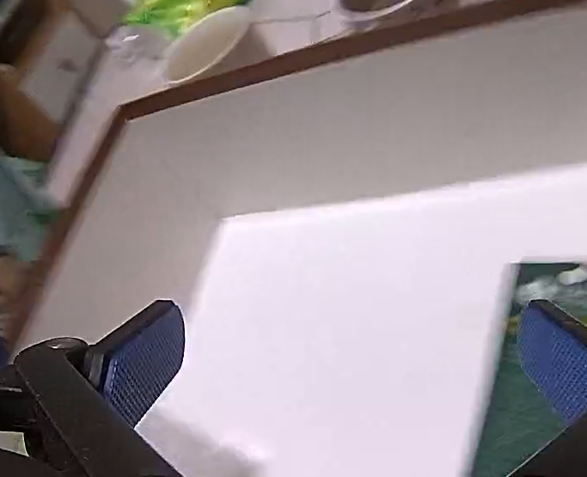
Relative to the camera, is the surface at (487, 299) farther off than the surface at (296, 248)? No
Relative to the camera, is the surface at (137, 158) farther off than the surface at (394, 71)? Yes
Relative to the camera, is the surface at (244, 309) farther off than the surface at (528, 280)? Yes
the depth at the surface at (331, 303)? Roughly 35.5 cm
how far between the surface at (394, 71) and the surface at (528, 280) Roughly 12.1 cm
